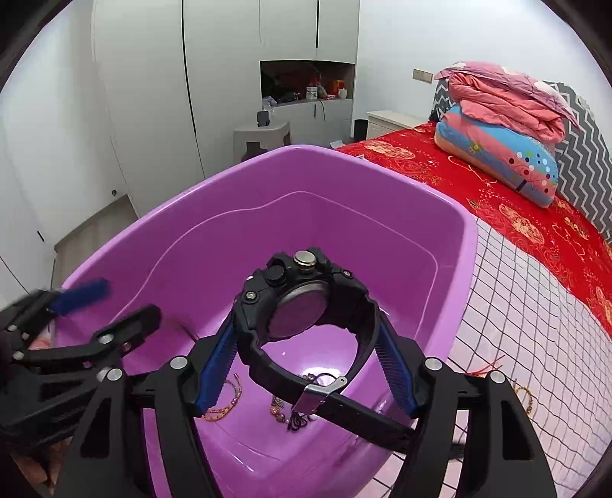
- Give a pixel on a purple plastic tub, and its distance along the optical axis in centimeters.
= (x=344, y=165), 26.2 centimeters
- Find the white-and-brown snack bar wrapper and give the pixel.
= No white-and-brown snack bar wrapper in view.
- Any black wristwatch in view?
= Yes.
